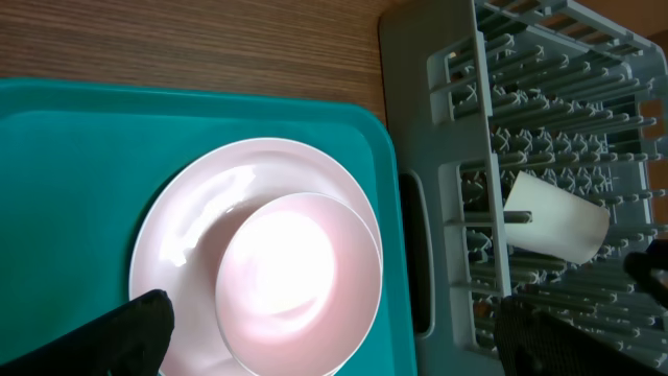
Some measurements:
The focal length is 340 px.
How far is the wide plate near (167, 240) displaced sideways from the gripper fingers? 103 mm to the left or so.
Along the approach axis, how far is the bowl near (297, 282) ahead of the jaws? I'd say 131 mm.
For alignment with the bowl near (297, 282), would you move the gripper left or right? I'd say left.
